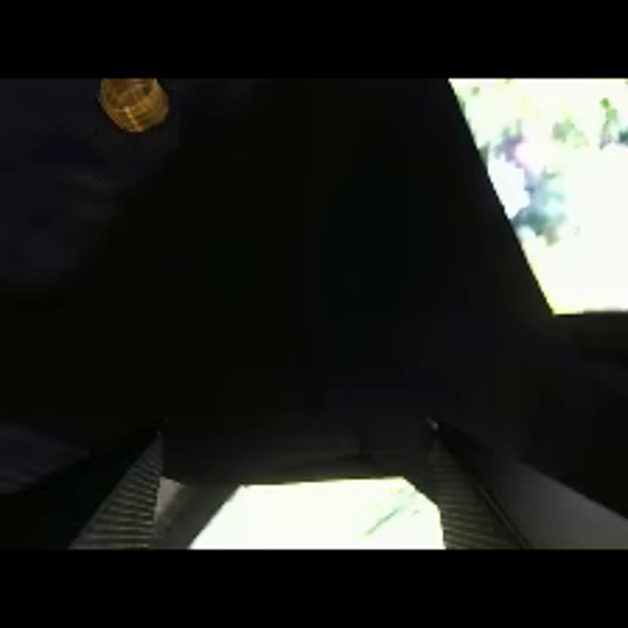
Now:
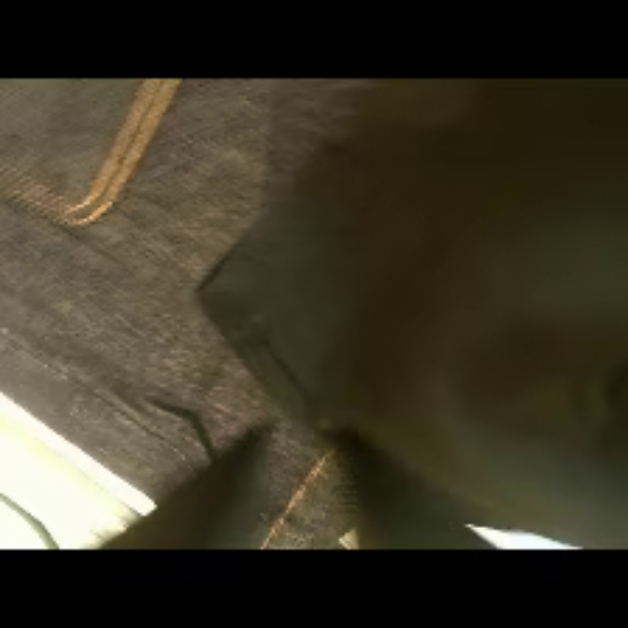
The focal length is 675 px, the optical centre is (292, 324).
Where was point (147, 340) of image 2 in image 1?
out of view
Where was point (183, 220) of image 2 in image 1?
out of view
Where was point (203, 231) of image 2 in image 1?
out of view
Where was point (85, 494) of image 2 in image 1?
out of view
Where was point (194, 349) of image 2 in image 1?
out of view
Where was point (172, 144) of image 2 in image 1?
out of view
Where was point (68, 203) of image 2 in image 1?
out of view
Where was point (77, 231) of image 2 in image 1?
out of view
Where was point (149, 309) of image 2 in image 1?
out of view
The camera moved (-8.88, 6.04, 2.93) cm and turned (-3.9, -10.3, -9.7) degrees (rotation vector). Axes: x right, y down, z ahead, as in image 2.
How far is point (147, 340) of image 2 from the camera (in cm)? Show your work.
Match in image 1: out of view, so can't triangulate
Estimated depth ≈ 25.1 cm
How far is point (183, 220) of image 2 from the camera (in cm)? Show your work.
Match in image 1: out of view, so can't triangulate
Estimated depth ≈ 24.1 cm
